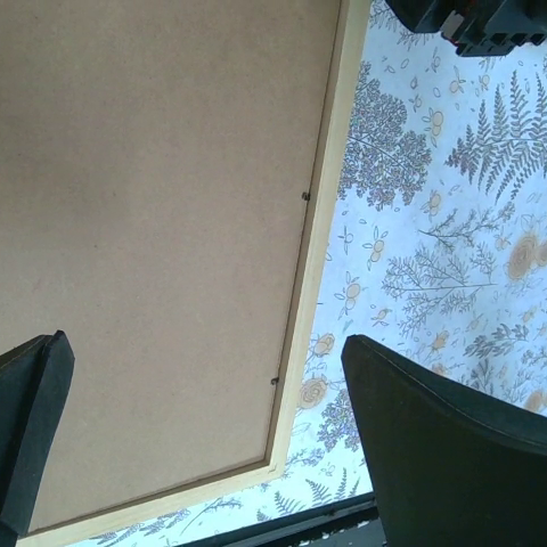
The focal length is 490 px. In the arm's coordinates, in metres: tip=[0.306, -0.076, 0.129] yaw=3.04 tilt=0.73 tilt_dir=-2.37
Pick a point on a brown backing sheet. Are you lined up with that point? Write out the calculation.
Brown backing sheet: at (22, 165)
Going straight down, the gripper lands at: (92, 249)
Gap right in the image ≈ -0.028 m
Gap up in the image ≈ 0.042 m
Image right, in the arm's axes = (cos(yaw), sin(yaw)) = (cos(3.04), sin(3.04)) = (-0.995, 0.101)
Image up, in the arm's axes = (-sin(yaw), cos(yaw)) = (-0.101, -0.995)
Move = gap right * image right + gap up * image up = -0.028 * (-0.995, 0.101) + 0.042 * (-0.101, -0.995) = (0.024, -0.045) m
Target = tip + move = (0.306, -0.076) + (0.024, -0.045) = (0.330, -0.121) m
Length of the move = sqrt(0.024^2 + (-0.045)^2) = 0.051 m
Lined up (within 0.02 m)? 0.051 >= 0.02, so no
